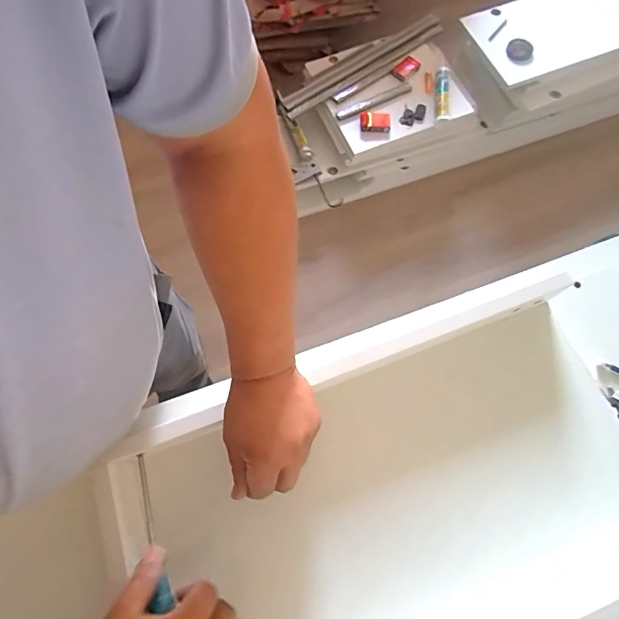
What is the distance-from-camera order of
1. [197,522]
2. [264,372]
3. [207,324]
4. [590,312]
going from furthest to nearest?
[207,324] > [590,312] > [197,522] > [264,372]

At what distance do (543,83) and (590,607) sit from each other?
1641mm

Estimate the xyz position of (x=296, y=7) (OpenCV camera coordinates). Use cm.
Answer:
(-4.5, -107.3, 146.6)

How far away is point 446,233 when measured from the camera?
5.576 feet

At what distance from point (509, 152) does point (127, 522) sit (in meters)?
1.956

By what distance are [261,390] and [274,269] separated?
121 mm

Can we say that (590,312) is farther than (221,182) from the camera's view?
Yes

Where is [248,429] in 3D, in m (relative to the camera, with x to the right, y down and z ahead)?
(-0.057, 0.111, 0.385)

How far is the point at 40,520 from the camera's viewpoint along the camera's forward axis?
58.3 centimetres

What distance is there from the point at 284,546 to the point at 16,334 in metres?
0.424

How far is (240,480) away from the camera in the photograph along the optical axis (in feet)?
1.339

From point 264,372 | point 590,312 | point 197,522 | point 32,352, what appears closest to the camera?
point 32,352

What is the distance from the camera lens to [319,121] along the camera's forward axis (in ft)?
4.745

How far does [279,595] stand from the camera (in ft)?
1.576

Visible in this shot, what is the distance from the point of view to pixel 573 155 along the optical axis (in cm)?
179.6

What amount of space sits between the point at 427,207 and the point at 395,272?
0.397 meters

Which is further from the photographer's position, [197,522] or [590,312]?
[590,312]

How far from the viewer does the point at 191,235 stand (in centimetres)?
34.8

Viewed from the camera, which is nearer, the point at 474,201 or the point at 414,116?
the point at 414,116

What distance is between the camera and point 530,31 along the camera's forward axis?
1.479m

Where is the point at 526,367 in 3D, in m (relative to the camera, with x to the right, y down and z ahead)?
(0.280, 0.074, 0.533)

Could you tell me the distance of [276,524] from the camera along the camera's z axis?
528 mm

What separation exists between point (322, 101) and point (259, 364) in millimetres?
1326
